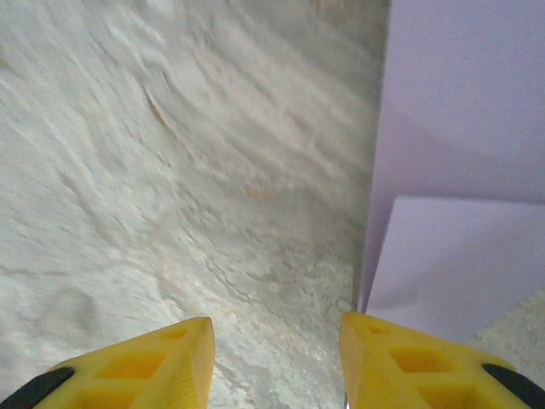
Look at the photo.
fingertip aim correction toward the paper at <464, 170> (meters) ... 0.07 to the right; 0.03 up
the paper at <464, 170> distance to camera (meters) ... 0.13
